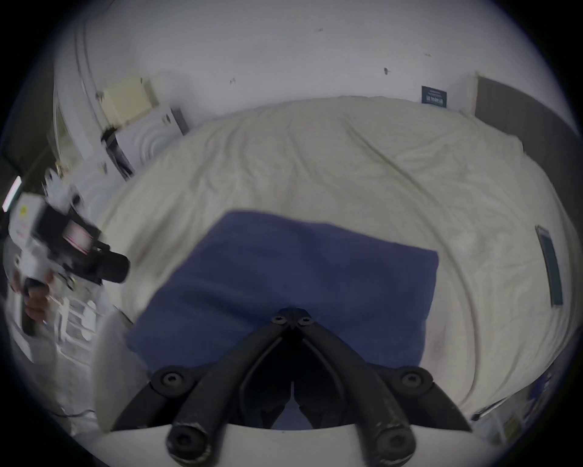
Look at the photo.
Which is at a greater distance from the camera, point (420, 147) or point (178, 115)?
point (178, 115)
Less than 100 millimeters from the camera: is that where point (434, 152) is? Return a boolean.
false
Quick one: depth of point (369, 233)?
approximately 174 millimeters
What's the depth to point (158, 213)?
approximately 300 millimeters
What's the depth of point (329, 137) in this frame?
approximately 334 millimeters
